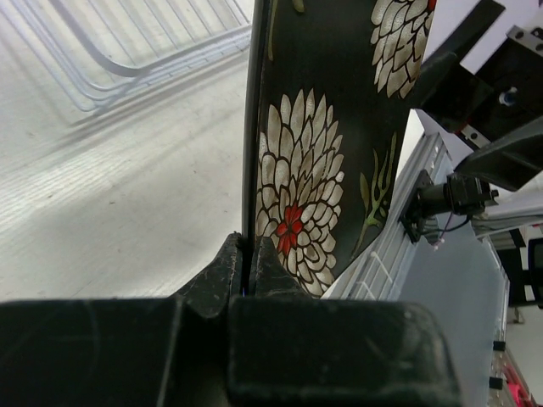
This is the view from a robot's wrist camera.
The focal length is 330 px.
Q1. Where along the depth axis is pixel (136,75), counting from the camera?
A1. From the lens, pixel (136,75) is about 33.7 centimetres away.

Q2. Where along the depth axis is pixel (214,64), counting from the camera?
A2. From the lens, pixel (214,64) is about 41.3 centimetres away.

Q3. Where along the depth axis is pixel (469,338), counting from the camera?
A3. From the lens, pixel (469,338) is about 75.9 centimetres away.

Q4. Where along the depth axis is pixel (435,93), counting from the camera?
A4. From the lens, pixel (435,93) is about 31.9 centimetres away.

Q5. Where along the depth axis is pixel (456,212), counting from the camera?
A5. From the lens, pixel (456,212) is about 64.7 centimetres away.

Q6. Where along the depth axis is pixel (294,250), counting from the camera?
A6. From the lens, pixel (294,250) is about 18.2 centimetres away.

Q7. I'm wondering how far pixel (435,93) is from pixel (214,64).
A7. The segment joining pixel (214,64) and pixel (435,93) has a length of 25.6 centimetres.

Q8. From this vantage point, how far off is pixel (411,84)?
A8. Pixel (411,84) lies at roughly 24.3 centimetres from the camera.

